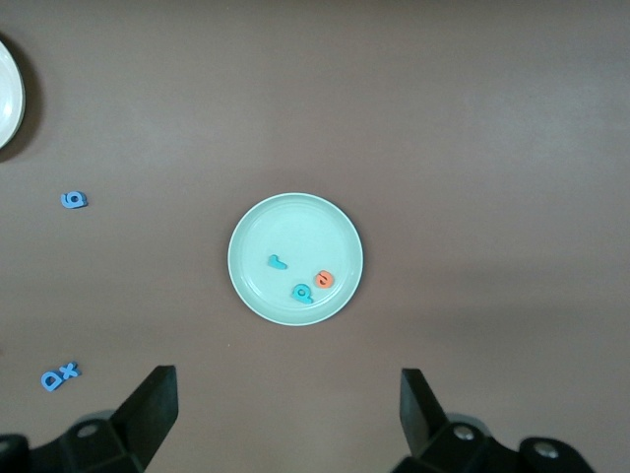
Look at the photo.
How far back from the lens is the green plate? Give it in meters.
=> 0.584 m
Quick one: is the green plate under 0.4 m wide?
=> Yes
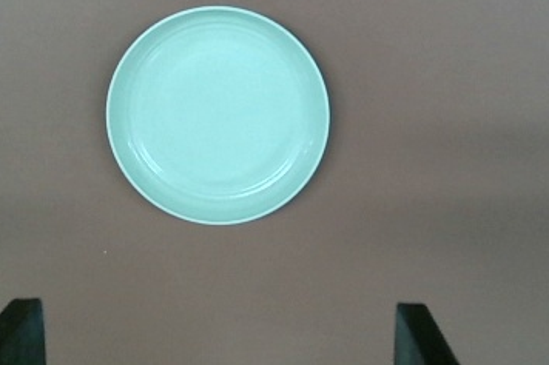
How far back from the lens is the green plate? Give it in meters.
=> 0.551 m
